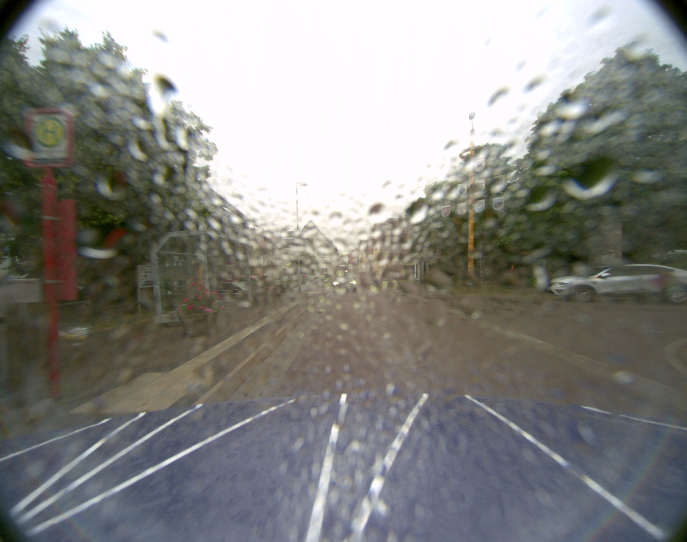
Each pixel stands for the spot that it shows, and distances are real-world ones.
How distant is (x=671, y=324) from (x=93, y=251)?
15871 millimetres

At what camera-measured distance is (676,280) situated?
9147 mm

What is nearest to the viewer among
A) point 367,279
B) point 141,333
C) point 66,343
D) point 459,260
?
point 66,343

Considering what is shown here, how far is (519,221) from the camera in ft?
51.1

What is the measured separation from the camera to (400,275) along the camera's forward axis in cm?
3491

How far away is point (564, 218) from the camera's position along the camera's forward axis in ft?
45.1

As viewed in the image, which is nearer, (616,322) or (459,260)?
(616,322)

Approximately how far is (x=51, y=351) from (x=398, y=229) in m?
39.9

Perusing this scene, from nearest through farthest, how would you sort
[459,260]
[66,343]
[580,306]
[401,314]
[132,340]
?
[66,343], [132,340], [401,314], [580,306], [459,260]

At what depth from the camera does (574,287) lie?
10234 mm

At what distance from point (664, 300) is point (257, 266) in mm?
43162

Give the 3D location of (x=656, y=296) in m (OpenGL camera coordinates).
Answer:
(12.03, -0.89, -9.31)

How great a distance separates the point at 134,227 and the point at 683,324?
650 inches

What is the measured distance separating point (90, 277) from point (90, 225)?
5846mm

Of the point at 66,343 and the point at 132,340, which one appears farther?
the point at 132,340

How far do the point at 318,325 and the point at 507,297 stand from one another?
10845mm

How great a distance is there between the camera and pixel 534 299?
11594mm

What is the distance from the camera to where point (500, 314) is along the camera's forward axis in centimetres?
844

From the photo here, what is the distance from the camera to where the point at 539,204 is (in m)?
14.3

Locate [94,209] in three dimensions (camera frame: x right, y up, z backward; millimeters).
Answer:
(-6787, 1733, -6548)

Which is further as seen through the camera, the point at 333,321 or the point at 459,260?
the point at 459,260

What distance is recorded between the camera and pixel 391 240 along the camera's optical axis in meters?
38.5

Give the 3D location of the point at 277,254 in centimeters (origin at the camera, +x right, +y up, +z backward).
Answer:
(-1102, 308, -3978)
